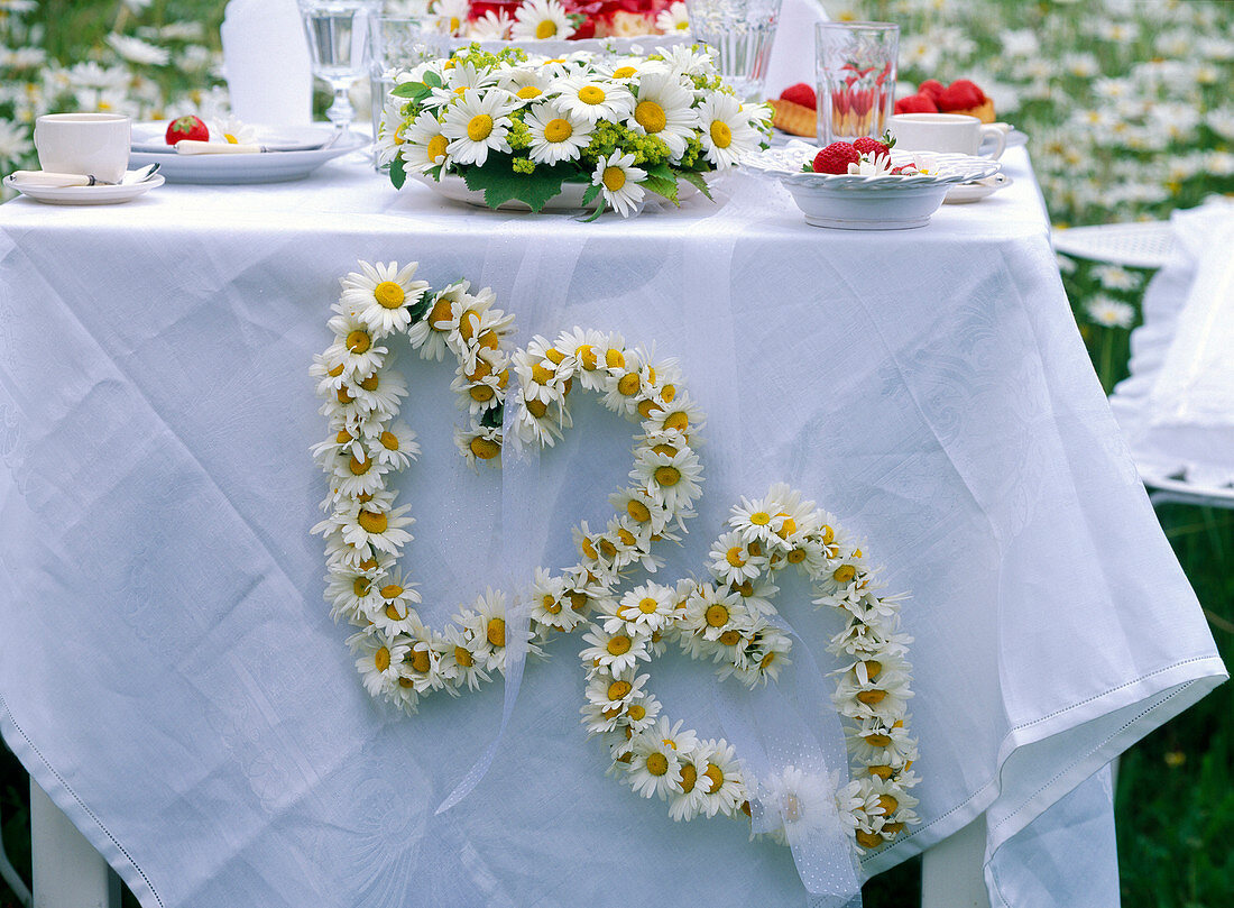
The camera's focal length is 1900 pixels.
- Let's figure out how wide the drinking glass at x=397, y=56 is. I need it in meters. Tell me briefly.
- Around 0.08 metres, I'd say.
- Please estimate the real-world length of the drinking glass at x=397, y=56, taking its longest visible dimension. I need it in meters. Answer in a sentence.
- I'd guess 0.16 metres.
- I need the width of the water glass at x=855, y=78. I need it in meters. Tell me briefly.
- Just about 0.07 metres.
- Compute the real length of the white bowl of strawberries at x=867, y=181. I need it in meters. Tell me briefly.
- Roughly 0.20 metres at its longest.
